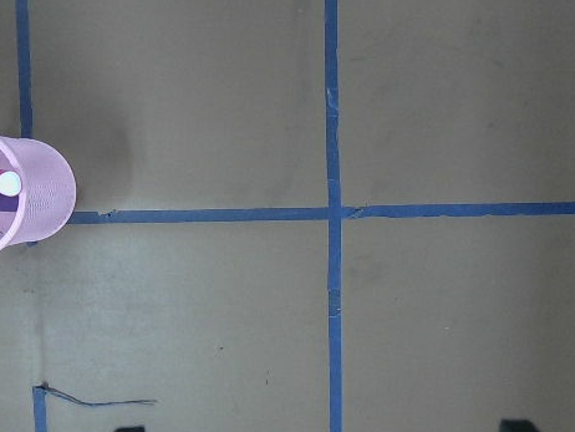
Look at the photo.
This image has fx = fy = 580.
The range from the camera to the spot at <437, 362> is 48 centimeters.
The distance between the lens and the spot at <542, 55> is 46 centimeters.
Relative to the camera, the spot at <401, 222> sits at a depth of 47 centimeters.
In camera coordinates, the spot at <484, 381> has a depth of 48 centimeters.
